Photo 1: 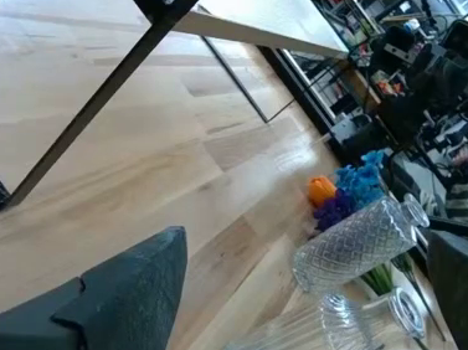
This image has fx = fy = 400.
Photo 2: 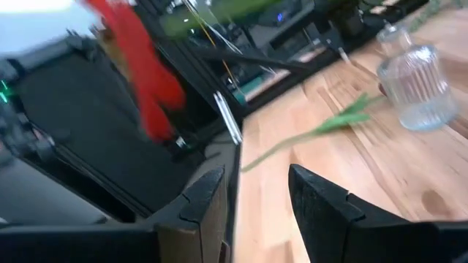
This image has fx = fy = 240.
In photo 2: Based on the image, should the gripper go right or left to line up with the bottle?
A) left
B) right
B
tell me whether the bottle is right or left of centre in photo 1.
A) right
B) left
A
